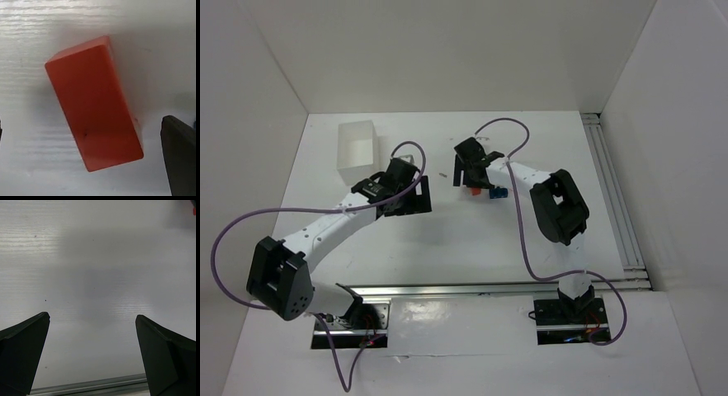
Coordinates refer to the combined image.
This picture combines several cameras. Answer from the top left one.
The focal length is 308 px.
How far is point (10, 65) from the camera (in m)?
0.172
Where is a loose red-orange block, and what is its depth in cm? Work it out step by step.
Location: (94, 103)
Edge pixels: (64, 116), (125, 96)
Apparent size = √((125 − 64)² + (116 − 96)²) = 64 px
True size ≈ 2.9 cm
Depth = focal length × true size / apparent size = 308 × 2.9 / 64 = 14.0 cm
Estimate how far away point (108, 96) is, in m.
0.137
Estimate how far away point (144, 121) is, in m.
0.172
